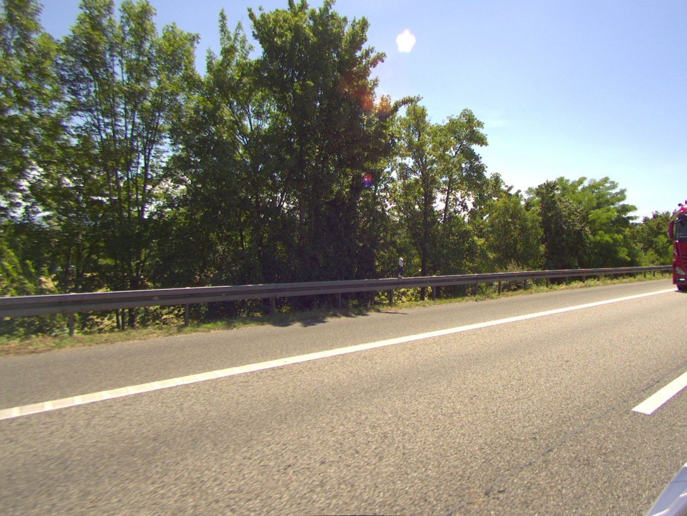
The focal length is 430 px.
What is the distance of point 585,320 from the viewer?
30.5 ft

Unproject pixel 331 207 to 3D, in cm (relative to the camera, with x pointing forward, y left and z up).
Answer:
(1487, 41, 167)

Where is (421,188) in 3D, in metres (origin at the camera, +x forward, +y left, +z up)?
(21.96, -4.06, 3.45)

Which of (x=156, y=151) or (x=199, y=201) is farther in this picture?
(x=156, y=151)

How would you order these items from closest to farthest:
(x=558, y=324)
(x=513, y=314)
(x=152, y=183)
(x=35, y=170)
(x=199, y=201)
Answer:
1. (x=558, y=324)
2. (x=513, y=314)
3. (x=199, y=201)
4. (x=152, y=183)
5. (x=35, y=170)

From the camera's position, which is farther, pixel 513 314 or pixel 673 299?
pixel 673 299

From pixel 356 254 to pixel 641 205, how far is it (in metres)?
30.9

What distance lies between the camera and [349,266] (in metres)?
15.3

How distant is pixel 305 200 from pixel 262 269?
2.87 meters

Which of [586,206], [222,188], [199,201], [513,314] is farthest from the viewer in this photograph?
[586,206]

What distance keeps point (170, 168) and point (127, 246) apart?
2.85m

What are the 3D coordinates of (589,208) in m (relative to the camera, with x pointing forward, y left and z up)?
(34.20, -20.14, 3.85)

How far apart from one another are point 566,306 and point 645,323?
274 cm

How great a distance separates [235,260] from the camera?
46.8ft

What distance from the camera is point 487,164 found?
67.0 ft

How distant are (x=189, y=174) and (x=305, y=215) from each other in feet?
13.2

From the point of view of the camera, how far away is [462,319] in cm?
961

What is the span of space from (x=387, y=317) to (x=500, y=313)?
302 centimetres

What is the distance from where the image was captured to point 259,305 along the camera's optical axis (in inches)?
501

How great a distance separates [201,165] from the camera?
37.4ft

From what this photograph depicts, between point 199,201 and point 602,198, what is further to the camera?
point 602,198

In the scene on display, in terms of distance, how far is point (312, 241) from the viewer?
14.3 meters

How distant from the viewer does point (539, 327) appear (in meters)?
8.47
